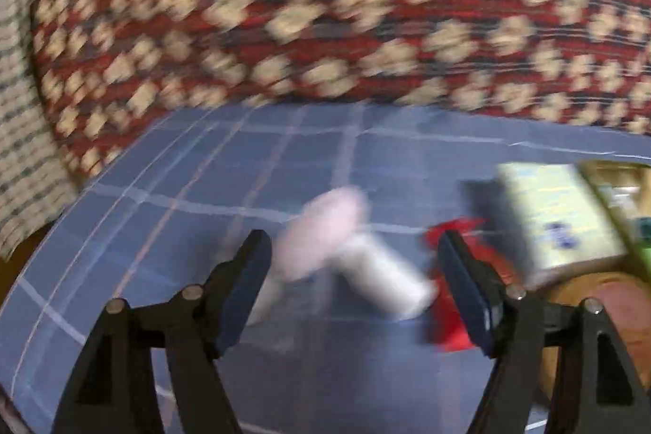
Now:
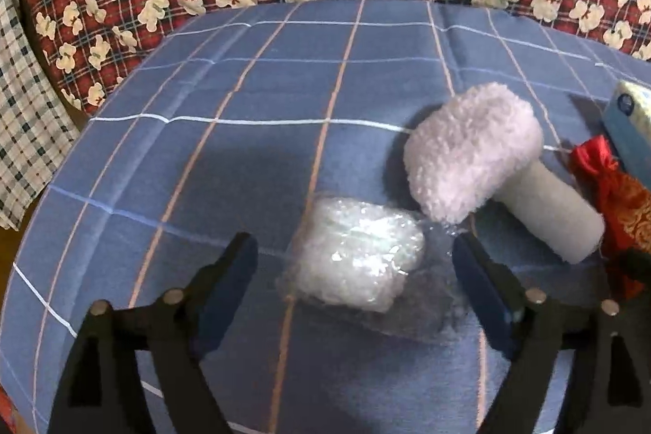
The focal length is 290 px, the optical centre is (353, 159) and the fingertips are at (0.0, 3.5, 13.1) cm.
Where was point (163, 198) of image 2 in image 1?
[136, 250]
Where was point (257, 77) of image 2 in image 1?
[210, 172]
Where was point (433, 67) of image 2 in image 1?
[332, 171]
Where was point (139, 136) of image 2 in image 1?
[123, 207]
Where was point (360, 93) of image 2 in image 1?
[275, 190]
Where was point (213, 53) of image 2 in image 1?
[183, 148]
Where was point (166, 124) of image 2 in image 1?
[143, 201]
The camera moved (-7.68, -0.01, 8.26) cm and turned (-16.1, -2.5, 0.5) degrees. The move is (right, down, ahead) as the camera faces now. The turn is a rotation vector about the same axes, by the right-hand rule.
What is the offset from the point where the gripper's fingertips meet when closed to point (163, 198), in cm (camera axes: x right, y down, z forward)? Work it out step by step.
Same point in image 1: (136, 250)
Lens distortion: too large to triangulate
Depth by eye ≈ 15.6 cm
Right of the camera ≈ -12.2 cm
Down from the camera ≈ 2.5 cm
Offset = (right, down, depth) - fingertips = (-12.2, 2.5, 15.6) - (0.0, 3.5, 13.1) = (-12.2, -1.0, 2.5) cm
Between the fingers? no
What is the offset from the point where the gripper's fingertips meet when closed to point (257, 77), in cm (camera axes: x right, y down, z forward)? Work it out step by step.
Same point in image 1: (210, 172)
Lens distortion: too large to triangulate
Depth by eye ≈ 23.9 cm
Right of the camera ≈ -8.5 cm
Down from the camera ≈ -7.3 cm
Offset = (right, down, depth) - fingertips = (-8.5, -7.3, 23.9) - (0.0, 3.5, 13.1) = (-8.5, -10.8, 10.8) cm
Between the fingers? no
